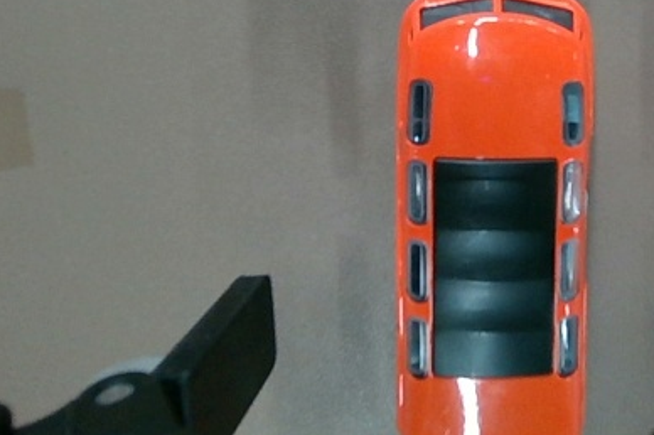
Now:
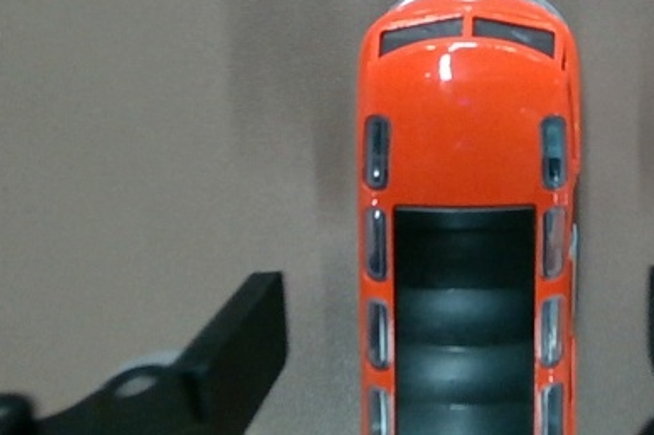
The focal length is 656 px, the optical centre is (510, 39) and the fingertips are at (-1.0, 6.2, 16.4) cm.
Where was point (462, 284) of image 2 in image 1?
[493, 226]
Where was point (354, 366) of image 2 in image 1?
[383, 314]
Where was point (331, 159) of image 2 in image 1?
[348, 133]
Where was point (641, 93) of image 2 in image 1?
[643, 70]
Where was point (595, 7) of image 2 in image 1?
out of view
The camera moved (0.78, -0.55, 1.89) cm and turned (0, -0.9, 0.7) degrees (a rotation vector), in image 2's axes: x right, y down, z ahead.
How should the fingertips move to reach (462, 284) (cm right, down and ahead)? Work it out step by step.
Same point in image 1: (493, 226)
Lens distortion: small
Corrected for the turn = (493, 226) rotated by (0, 0.9, -0.7) degrees = (506, 226)
Disparity in y = 226 - 284 = -58 px
Pixels from centre = 226 - 39 = 187 px
Depth = (focal length * move down - pixels from centre * move ahead) / disparity = (656 * (-0.55) - 187 * 1.89) / (-58) = (-360.8 - 353.43) / (-58) = -714.23 / (-58) = 12.3 cm
Right of the camera = (x - centre x) * depth / focal length = (462 - 510) * 12.3 / 656 = -0.9 cm
Down from the camera = (y - centre y) * depth / focal length = (284 - 39) * 12.3 / 656 = 4.6 cm
Offset = (right, down, depth) - fingertips = (-0.9, 4.6, 12.3) - (-1.0, 6.2, 16.4) = (0.1, -1.6, -4.1) cm
Between the fingers? no
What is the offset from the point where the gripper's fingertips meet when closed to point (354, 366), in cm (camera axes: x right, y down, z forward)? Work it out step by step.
Same point in image 1: (383, 314)
Lens distortion: small
Corrected for the turn = (383, 314) rotated by (0, 0.9, -0.7) degrees = (397, 315)
Disparity in y = 315 - 366 = -51 px
Pixels from centre = 315 - 39 = 276 px
Depth = (focal length * move down - pixels from centre * move ahead) / disparity = (656 * (-0.55) - 276 * 1.89) / (-51) = (-360.8 - 521.64) / (-51) = -882.44 / (-51) = 17.3 cm
Right of the camera = (x - centre x) * depth / focal length = (354 - 510) * 17.3 / 656 = -4.1 cm
Down from the camera = (y - centre y) * depth / focal length = (366 - 39) * 17.3 / 656 = 8.6 cm
Offset = (right, down, depth) - fingertips = (-4.1, 8.6, 17.3) - (-1.0, 6.2, 16.4) = (-3.1, 2.4, 0.9) cm
Between the fingers? no
